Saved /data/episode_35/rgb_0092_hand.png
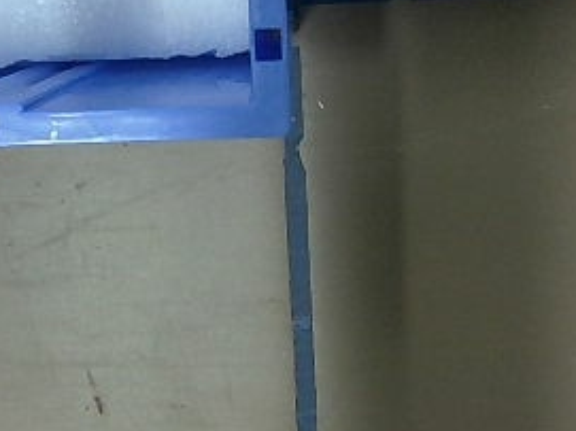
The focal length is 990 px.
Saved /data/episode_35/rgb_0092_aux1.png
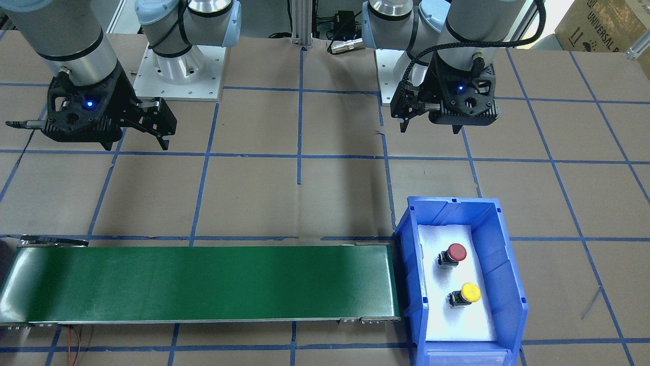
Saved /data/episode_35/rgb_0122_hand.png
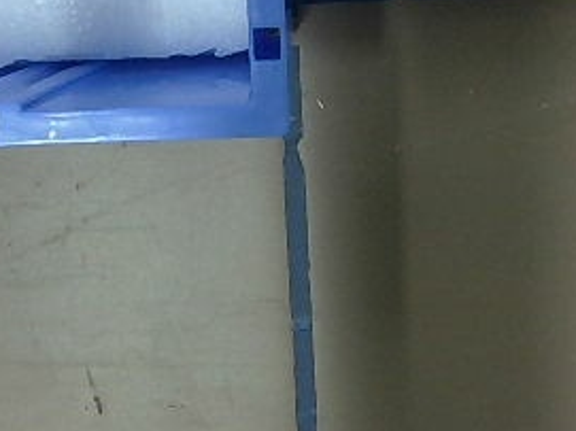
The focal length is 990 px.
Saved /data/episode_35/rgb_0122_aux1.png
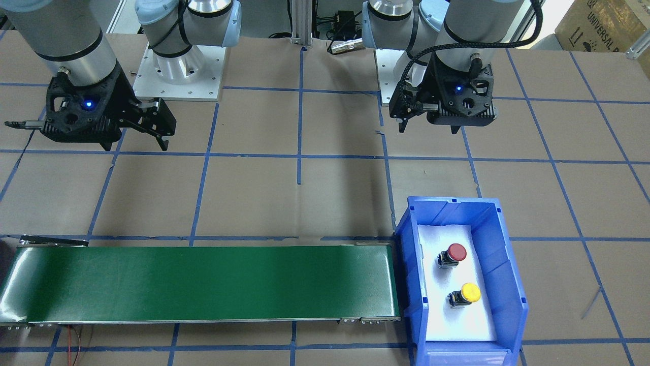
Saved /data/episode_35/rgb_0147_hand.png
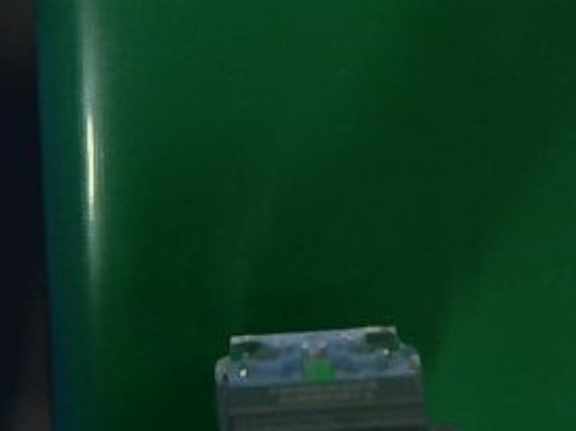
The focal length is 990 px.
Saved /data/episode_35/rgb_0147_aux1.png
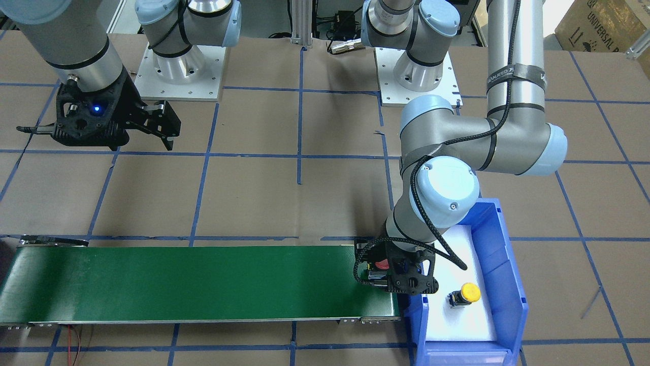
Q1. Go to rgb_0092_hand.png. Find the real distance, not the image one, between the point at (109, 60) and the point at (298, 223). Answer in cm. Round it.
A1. Around 12 centimeters

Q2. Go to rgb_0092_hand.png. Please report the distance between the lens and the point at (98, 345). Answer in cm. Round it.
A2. Around 48 centimeters

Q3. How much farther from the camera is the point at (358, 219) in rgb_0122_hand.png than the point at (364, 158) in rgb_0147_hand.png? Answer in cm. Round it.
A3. 27 centimeters

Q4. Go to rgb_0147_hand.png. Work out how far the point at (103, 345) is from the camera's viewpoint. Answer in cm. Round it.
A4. Around 20 centimeters

